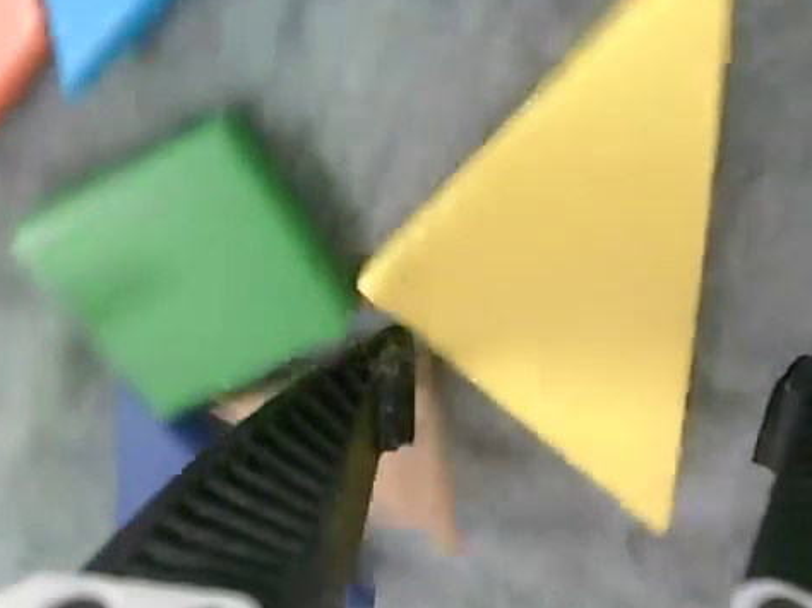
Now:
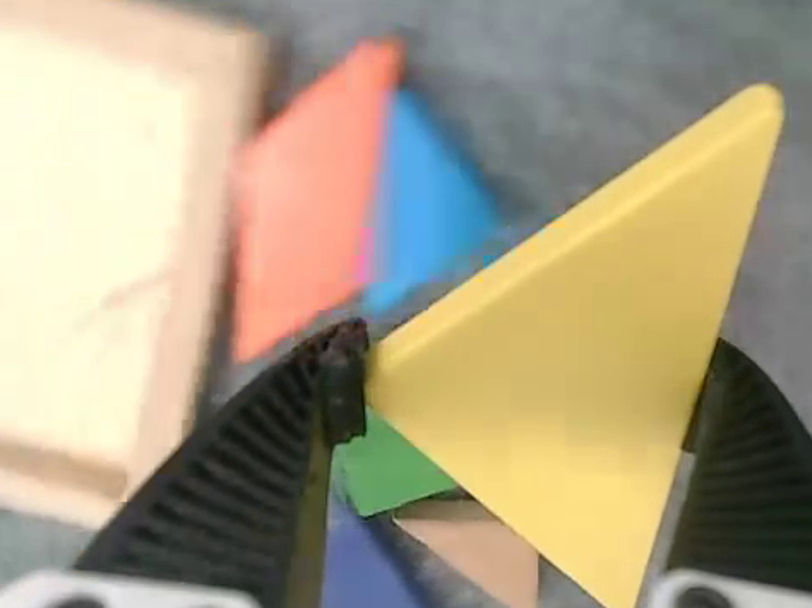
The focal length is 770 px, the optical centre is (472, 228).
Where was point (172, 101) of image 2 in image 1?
out of view
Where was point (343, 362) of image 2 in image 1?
on the gripper
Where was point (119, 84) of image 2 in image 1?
out of view
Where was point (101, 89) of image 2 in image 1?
out of view
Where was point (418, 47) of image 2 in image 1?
out of view
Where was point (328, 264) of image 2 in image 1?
out of view
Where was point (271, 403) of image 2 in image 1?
on the gripper
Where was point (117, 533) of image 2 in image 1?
on the gripper
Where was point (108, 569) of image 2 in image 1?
on the gripper
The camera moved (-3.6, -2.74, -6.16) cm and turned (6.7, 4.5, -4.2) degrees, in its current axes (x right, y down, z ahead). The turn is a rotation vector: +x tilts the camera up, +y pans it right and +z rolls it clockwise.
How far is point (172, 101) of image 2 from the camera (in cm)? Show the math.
Same point in image 1: out of view, so can't triangulate
Depth ≈ 14.7 cm
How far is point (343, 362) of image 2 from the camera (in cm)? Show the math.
Same point in image 1: it moves with the camera, so can't triangulate
Depth ≈ 10.8 cm
